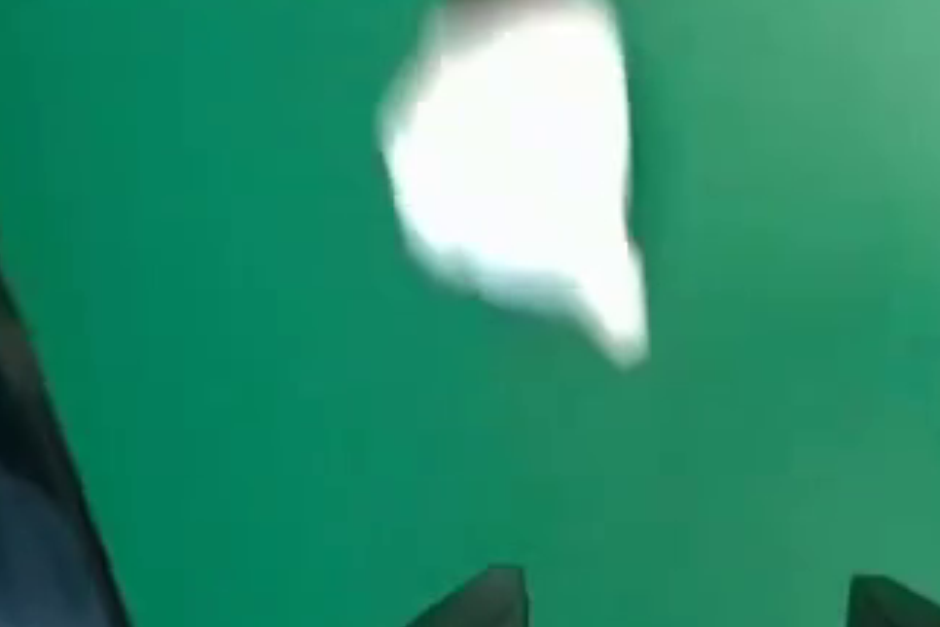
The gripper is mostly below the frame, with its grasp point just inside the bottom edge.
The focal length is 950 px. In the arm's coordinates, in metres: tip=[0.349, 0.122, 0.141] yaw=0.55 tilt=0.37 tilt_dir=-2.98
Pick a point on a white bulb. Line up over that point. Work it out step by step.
White bulb: at (518, 164)
Spot straight below the gripper: (836, 404)
Error right in the image ≈ -0.068 m
Error up in the image ≈ 0.057 m
Image right, in the arm's axes = (cos(yaw), sin(yaw)) = (cos(0.55), sin(0.55)) = (0.853, 0.523)
Image up, in the arm's axes = (-sin(yaw), cos(yaw)) = (-0.523, 0.853)
Move = error right · image right + error up · image up = -0.068 · (0.853, 0.523) + 0.057 · (-0.523, 0.853) = (-0.088, 0.013) m
Target = tip + move = (0.349, 0.122) + (-0.088, 0.013) = (0.261, 0.135) m
Distance to move = √((-0.088)² + 0.013²) = 0.089 m
Lined up already (within 0.02 m)? 0.089 ≥ 0.02, so no
